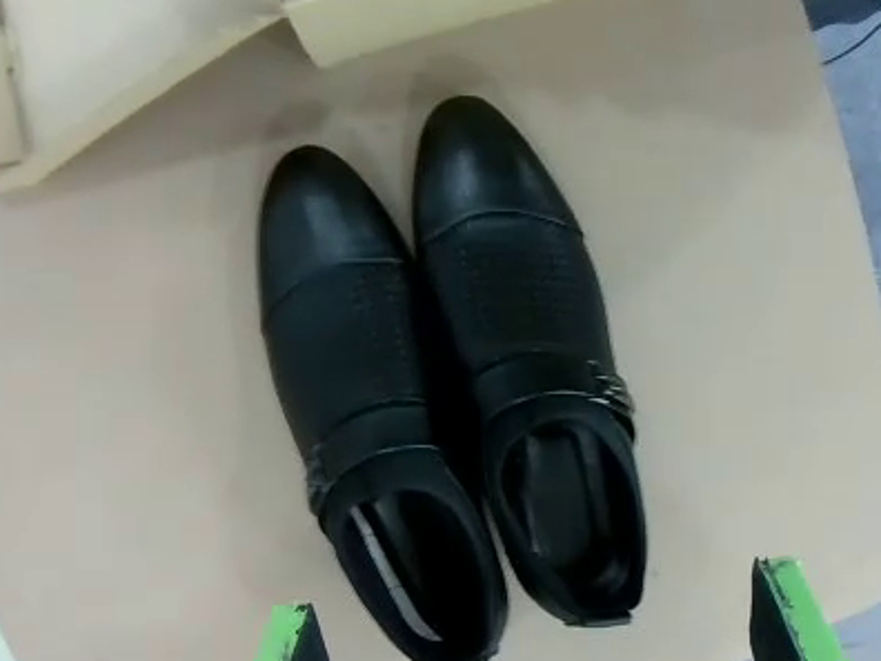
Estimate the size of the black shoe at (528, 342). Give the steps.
Real size ≈ 26.4 cm
Edge pixels: (460, 99), (608, 622)
Apparent size = √((608 - 460)² + (622 - 99)²) = 544 px
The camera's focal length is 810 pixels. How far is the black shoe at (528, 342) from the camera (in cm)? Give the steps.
Distance from the camera = focal length × real size / apparent size = 810 × 26.4 / 544 = 39.3 cm
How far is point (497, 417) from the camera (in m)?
0.354
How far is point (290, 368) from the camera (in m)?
0.378
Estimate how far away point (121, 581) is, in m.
0.456
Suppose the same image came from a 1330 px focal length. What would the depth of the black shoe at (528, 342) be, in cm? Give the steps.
Distance from the camera = focal length × real size / apparent size = 1330 × 26.4 / 544 = 64.5 cm
